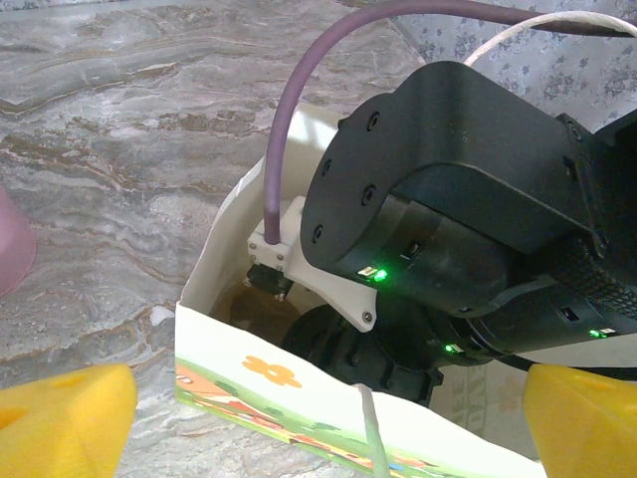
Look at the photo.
Prompt: Identify whether the pink cup is left or right of the gripper in the image.
Response: Left.

Prompt: The pink cup: how far in front of the fingers, along the direction the hand points? Roughly is fine. Spell it out.
Response: Twenty-two centimetres.

